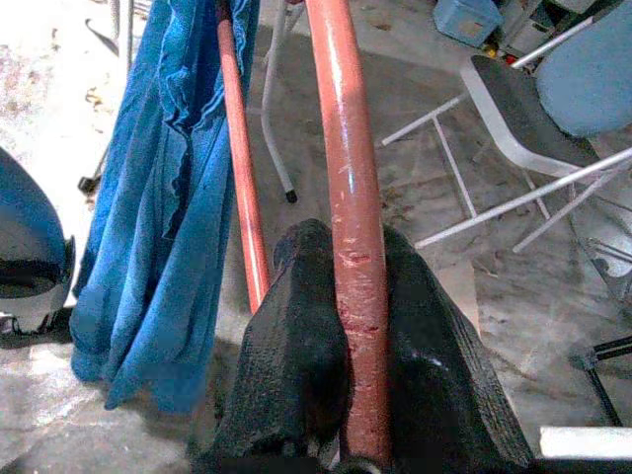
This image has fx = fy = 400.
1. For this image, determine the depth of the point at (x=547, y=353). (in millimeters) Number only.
1122
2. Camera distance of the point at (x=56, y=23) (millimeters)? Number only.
1103
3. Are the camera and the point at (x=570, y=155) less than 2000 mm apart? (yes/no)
Yes
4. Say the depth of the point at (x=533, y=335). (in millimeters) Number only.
1136
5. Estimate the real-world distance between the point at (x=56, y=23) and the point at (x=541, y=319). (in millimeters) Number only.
1620
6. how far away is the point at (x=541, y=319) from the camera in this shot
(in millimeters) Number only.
1182
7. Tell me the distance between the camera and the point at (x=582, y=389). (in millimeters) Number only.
1100
